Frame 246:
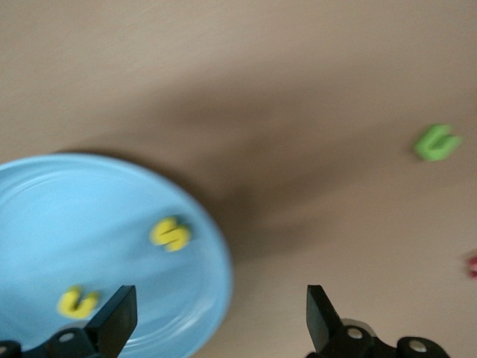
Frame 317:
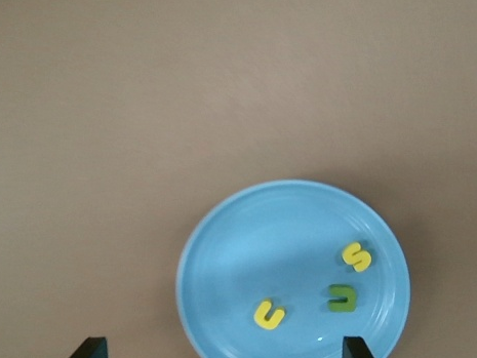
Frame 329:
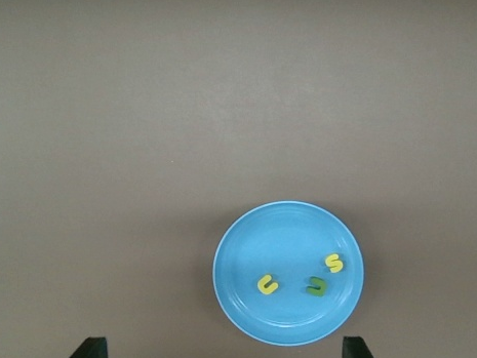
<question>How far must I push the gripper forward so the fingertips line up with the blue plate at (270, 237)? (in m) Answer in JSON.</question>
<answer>{"answer_m": 0.371}</answer>
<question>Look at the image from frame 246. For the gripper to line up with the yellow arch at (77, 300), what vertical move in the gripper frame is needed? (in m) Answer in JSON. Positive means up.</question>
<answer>{"up_m": -0.035}</answer>
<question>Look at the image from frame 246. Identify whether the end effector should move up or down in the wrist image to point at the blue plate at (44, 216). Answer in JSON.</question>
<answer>{"answer": "up"}</answer>
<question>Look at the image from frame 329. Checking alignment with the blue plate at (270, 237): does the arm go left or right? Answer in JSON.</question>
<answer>{"answer": "right"}</answer>
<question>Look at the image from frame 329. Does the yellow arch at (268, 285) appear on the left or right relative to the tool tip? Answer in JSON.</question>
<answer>{"answer": "right"}</answer>
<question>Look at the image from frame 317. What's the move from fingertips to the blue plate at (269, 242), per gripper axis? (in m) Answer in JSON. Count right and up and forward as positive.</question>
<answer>{"right_m": 0.026, "up_m": 0.004, "forward_m": 0.190}</answer>
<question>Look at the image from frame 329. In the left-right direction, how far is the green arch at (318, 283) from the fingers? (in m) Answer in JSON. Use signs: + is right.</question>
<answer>{"right_m": 0.100}</answer>
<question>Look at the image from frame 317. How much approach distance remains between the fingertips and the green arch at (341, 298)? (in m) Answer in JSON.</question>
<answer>{"answer_m": 0.188}</answer>
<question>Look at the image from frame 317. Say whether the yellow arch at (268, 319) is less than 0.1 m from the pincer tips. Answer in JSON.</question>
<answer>{"answer": false}</answer>
